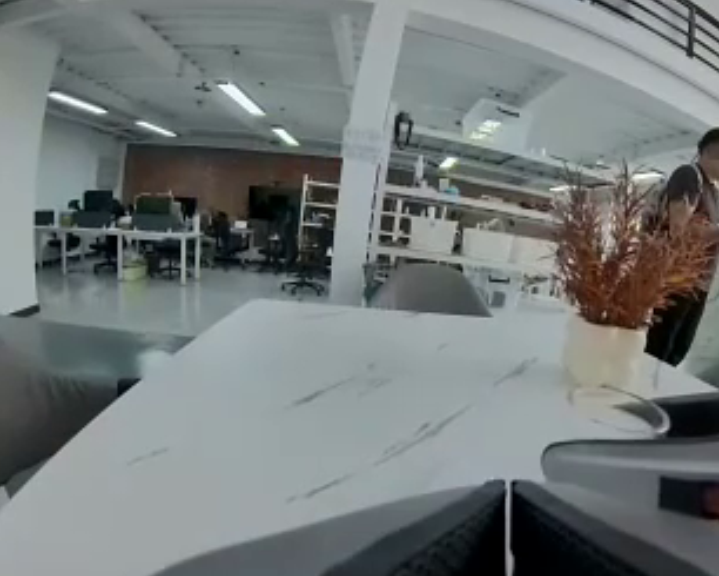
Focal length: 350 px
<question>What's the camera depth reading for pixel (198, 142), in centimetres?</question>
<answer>616 centimetres</answer>
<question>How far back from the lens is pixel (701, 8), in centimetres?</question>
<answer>187 centimetres</answer>
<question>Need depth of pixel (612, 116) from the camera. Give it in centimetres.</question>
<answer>294 centimetres</answer>
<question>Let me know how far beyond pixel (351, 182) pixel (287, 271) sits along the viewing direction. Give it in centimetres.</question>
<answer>409 centimetres</answer>
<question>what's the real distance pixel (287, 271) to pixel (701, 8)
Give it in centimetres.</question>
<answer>675 centimetres</answer>
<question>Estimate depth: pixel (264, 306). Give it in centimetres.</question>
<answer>64 centimetres</answer>
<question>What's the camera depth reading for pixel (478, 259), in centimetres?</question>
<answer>249 centimetres</answer>
